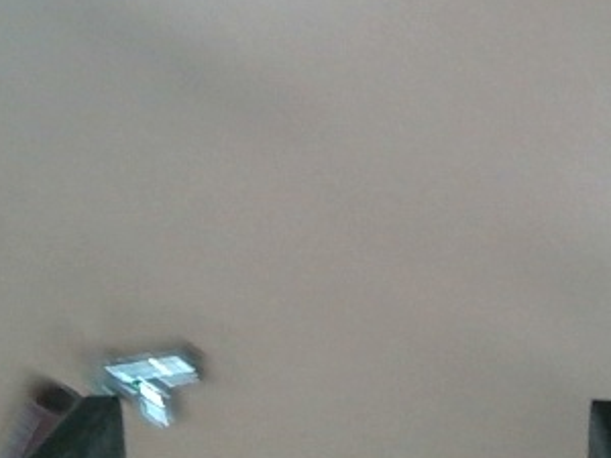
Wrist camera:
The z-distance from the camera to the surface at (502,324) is 438 mm.
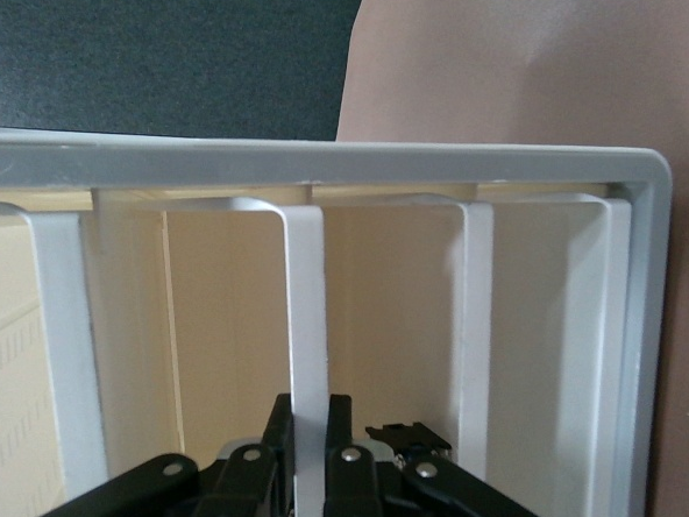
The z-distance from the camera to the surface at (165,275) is 227 mm.
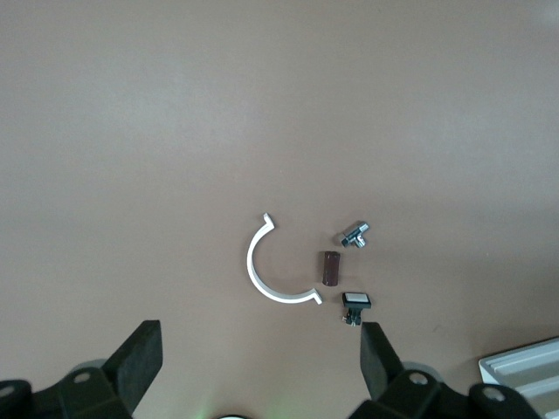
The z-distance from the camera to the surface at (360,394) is 704 mm.
